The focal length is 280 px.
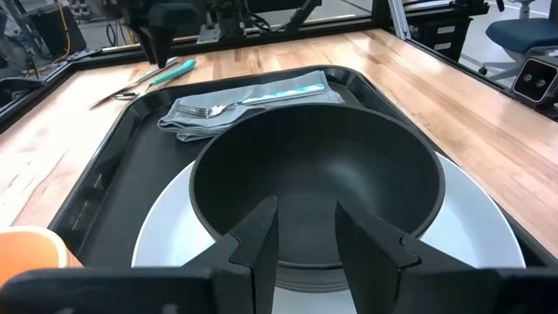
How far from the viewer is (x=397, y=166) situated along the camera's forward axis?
0.643 feet

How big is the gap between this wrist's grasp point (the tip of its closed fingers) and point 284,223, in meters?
0.106

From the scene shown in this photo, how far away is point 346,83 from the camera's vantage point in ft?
1.451

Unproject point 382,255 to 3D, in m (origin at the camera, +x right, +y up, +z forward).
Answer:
(0.024, -0.022, 0.066)

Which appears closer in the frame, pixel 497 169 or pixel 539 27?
pixel 497 169

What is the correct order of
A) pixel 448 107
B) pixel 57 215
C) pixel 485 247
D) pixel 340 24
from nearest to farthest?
pixel 485 247, pixel 57 215, pixel 448 107, pixel 340 24

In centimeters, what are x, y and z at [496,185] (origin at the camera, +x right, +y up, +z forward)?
(19.6, -2.3, 25.5)

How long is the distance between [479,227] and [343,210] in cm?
15.5

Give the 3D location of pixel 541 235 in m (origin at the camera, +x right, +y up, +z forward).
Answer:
(0.197, -0.057, 0.212)

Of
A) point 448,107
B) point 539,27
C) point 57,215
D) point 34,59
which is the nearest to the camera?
point 57,215

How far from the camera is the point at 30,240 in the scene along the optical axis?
5.83 inches

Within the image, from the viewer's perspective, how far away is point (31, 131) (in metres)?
0.425

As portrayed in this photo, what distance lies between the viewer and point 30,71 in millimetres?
3237

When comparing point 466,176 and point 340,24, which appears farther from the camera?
point 340,24

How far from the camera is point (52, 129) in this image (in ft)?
1.390

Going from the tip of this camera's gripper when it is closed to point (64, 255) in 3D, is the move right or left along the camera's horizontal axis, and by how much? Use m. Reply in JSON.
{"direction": "left", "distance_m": 0.110}

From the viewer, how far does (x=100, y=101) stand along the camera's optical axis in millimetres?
485

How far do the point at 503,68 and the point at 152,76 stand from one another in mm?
2214

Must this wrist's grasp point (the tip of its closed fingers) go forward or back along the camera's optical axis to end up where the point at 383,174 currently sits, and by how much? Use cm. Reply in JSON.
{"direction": "forward", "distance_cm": 9.9}

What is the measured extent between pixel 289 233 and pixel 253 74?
1.269 feet

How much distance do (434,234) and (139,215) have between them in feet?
0.852

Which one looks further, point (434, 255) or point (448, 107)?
point (448, 107)

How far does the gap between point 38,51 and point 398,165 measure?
4553 mm

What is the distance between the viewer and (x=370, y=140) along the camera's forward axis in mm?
221

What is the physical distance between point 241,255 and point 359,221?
0.037m

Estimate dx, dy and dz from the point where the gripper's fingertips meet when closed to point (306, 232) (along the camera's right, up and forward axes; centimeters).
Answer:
(0.8, -3.4, 9.6)

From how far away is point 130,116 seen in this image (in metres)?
0.420
